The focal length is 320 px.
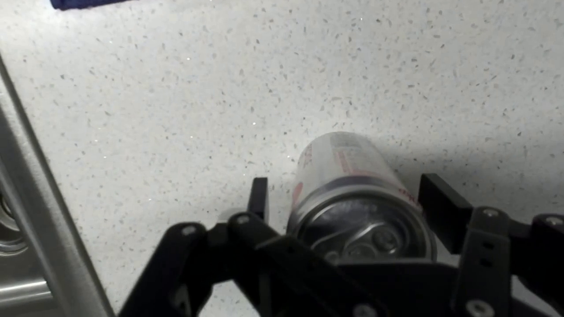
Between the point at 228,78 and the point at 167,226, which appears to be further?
the point at 167,226

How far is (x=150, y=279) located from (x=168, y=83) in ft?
0.506

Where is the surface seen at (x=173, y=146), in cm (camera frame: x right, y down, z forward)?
(-7.7, -0.8, 22.5)

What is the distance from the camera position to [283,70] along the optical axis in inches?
8.08

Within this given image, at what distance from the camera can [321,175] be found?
5.77 inches

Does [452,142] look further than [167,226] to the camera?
No

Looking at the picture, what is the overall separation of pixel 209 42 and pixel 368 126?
11.5 cm

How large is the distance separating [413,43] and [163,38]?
0.155m

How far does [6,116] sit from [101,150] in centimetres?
6.8

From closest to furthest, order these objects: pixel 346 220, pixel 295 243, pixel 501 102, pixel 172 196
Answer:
pixel 295 243 → pixel 346 220 → pixel 501 102 → pixel 172 196

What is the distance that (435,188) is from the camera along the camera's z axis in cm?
14.7

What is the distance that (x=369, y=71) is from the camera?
20.1cm

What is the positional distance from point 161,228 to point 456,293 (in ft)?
0.701

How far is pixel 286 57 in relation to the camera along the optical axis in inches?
8.00

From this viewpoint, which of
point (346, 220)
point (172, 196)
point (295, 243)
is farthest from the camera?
point (172, 196)

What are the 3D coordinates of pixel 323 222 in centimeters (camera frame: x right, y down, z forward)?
(1.5, 2.5, 12.6)

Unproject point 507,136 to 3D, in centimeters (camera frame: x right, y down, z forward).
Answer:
(14.2, -1.4, 20.5)

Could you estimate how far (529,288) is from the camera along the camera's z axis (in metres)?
0.118

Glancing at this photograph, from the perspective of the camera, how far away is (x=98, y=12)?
0.205m

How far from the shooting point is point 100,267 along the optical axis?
255 mm

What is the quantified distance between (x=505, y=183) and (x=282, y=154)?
148 mm

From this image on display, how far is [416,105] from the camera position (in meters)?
0.204

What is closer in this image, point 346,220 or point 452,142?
point 346,220
